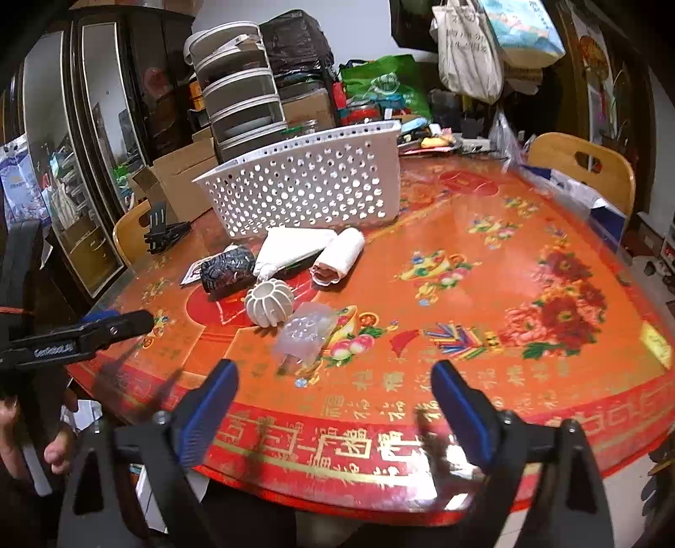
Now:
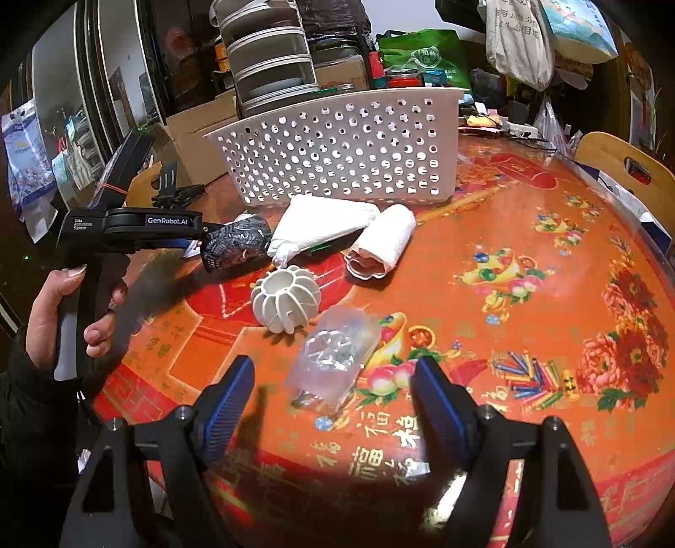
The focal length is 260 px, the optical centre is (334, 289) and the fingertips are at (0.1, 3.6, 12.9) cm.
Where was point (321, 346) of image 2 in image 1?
[295, 328]
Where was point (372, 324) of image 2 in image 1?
[332, 314]
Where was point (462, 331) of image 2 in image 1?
[399, 313]
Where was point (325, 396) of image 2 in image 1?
[301, 364]
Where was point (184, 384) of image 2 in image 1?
[195, 375]
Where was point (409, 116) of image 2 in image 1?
[354, 157]
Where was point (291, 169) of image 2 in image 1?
[266, 206]
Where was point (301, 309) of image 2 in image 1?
[281, 307]
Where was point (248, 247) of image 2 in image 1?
[238, 270]
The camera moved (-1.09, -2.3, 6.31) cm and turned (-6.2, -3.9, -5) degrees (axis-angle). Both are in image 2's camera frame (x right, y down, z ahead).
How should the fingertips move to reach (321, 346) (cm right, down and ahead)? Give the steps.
In image 1: (295, 328)
Lens distortion: small
Without the rotation = (295, 328) rotated by (6.2, 3.9, 5) degrees = (311, 297)
Parallax in y = 297 - 346 = -49 px
Pixels from centre = 297 - 289 = 8 px
Depth = (focal length * move down - pixels from centre * move ahead) / parallax = (260 * (-2.3) - 8 * 6.31) / (-49) = (-598 - 50.48) / (-49) = -648.48 / (-49) = 13.2 cm
Right of the camera = (x - centre x) * depth / focal length = (321 - 334) * 13.2 / 260 = -0.7 cm
Down from the camera = (y - centre y) * depth / focal length = (346 - 289) * 13.2 / 260 = 2.9 cm
From the fingertips = (right, down, depth) - fingertips = (-0.7, 2.9, 13.2) - (0.1, 3.6, 12.9) = (-0.8, -0.7, 0.3) cm
Between the fingers? yes
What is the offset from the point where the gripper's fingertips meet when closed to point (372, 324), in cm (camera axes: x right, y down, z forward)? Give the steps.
In image 1: (332, 314)
Lens distortion: small
Without the rotation = (332, 314) rotated by (6.2, 3.9, 5) degrees = (349, 286)
Parallax in y = 286 - 324 = -38 px
Pixels from centre = 286 - 289 = -3 px
Depth = (focal length * move down - pixels from centre * move ahead) / parallax = (260 * (-2.3) - (-3) * 6.31) / (-38) = (-598 - (-18.93)) / (-38) = -579.07 / (-38) = 15.2 cm
Right of the camera = (x - centre x) * depth / focal length = (372 - 334) * 15.2 / 260 = 2.2 cm
Down from the camera = (y - centre y) * depth / focal length = (324 - 289) * 15.2 / 260 = 2.0 cm
From the fingertips = (right, down, depth) - fingertips = (2.2, 2.0, 15.2) - (0.1, 3.6, 12.9) = (2.1, -1.6, 2.3) cm
Between the fingers? no
